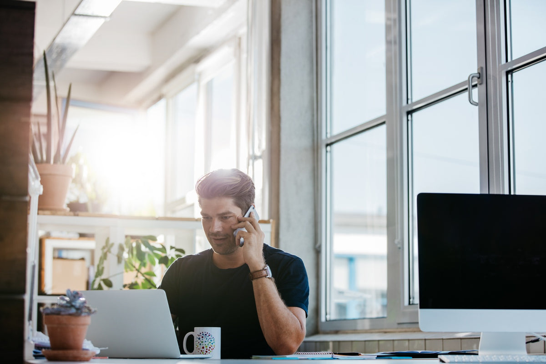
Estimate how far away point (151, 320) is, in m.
3.509
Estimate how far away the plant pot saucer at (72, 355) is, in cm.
312.9
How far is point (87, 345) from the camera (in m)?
3.252
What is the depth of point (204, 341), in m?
3.713
